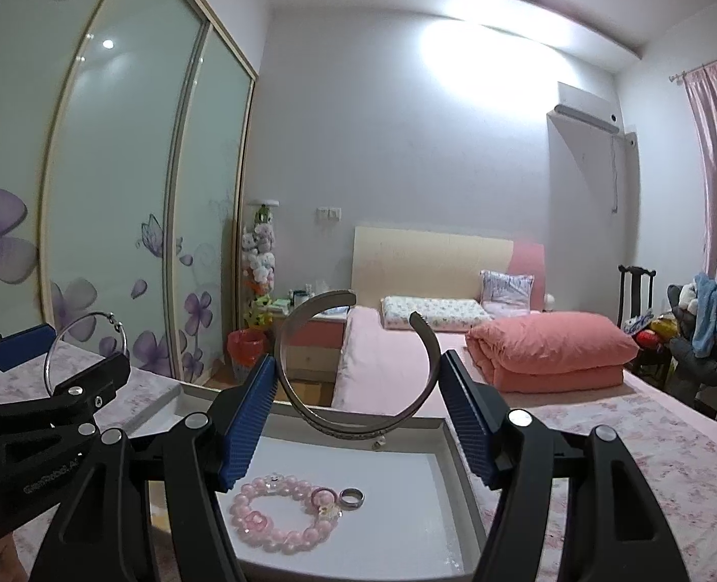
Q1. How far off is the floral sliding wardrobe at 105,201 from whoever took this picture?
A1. About 0.89 meters.

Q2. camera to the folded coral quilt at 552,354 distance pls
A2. Its depth is about 0.99 meters.

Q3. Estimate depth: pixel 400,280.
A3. It's 2.18 meters away.

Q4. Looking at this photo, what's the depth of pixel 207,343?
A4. Around 1.86 meters.

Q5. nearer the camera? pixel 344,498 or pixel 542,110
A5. It's pixel 344,498.

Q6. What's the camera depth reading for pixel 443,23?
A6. Roughly 1.93 meters.

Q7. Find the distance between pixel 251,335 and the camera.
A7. Approximately 2.01 meters.

